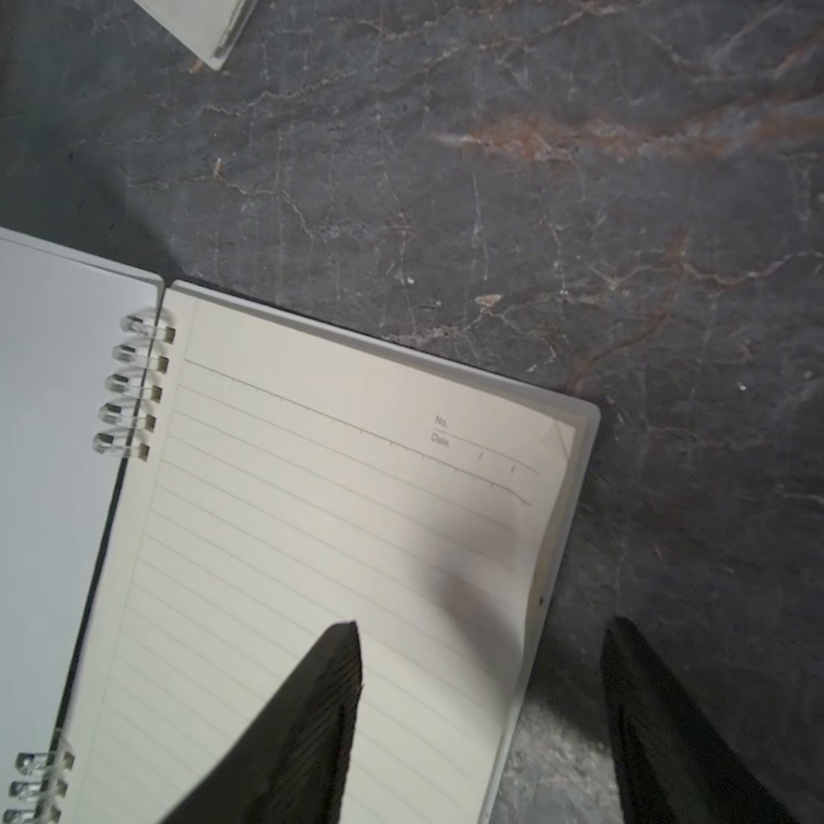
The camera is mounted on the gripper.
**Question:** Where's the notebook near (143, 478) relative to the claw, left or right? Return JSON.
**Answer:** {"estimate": "left"}

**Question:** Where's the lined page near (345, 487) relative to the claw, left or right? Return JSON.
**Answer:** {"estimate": "left"}

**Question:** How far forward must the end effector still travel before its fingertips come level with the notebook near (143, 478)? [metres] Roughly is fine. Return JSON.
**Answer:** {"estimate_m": 0.07}

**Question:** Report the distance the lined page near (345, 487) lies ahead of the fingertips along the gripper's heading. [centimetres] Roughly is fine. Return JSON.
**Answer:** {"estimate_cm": 5}

